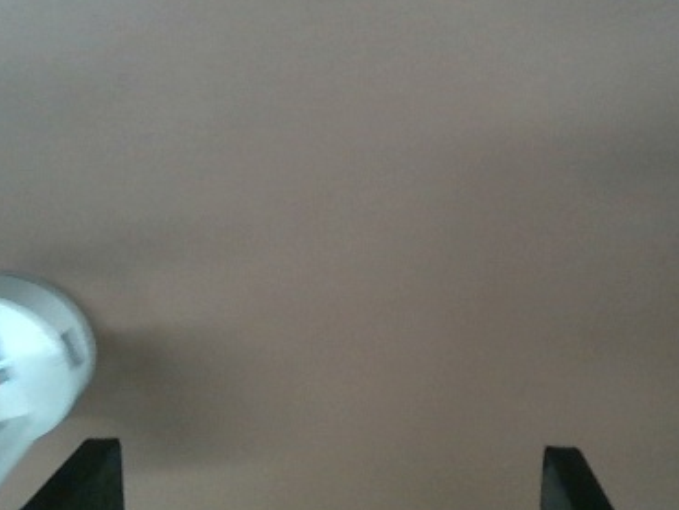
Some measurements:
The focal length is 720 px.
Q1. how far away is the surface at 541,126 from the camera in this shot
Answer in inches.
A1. Approx. 17.8 inches.

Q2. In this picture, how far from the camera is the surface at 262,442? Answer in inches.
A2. Approx. 21.8 inches.

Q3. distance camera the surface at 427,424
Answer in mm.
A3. Approx. 539 millimetres.

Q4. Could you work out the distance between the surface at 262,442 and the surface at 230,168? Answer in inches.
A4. Approx. 8.5 inches.

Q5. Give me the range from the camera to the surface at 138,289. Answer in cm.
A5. Approx. 50.9 centimetres.

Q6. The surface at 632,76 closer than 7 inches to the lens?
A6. No.

